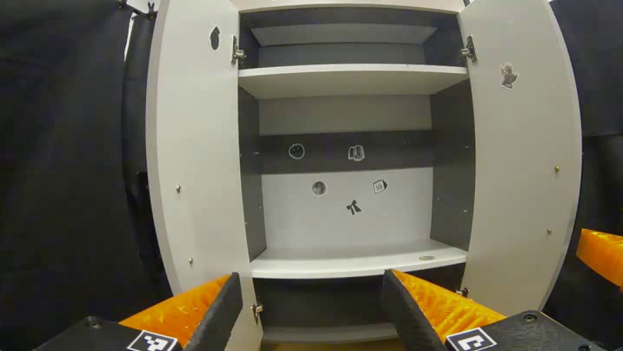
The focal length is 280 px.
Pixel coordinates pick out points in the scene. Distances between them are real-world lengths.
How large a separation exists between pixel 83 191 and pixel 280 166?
716 mm

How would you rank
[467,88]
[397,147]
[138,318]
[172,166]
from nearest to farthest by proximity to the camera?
[138,318]
[172,166]
[467,88]
[397,147]

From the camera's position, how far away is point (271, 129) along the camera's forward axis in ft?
2.21

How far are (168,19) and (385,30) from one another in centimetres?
49.2

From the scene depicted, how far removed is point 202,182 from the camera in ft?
1.08

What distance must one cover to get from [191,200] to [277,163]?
1.304 feet

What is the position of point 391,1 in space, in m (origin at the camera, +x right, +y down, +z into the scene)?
(0.148, -0.364, 0.407)

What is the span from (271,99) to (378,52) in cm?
30.9

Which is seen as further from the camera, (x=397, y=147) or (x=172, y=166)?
(x=397, y=147)

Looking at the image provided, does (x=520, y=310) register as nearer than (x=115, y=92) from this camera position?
Yes

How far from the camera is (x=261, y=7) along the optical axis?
1.378ft

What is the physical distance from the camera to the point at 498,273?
355 millimetres

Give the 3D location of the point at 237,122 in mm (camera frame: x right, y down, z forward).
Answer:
(-130, -104, 465)

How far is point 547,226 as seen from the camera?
0.26 meters

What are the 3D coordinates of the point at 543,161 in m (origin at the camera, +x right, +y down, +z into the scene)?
(0.292, -0.013, 0.261)

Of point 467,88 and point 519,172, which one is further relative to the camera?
point 467,88

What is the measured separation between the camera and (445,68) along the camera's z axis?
1.388 ft

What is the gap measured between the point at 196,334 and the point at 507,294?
445mm

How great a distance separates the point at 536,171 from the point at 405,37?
19.20 inches

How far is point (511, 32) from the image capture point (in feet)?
0.88

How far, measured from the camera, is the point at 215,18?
1.095 ft

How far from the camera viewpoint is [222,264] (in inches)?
14.56

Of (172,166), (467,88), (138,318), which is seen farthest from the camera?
(467,88)
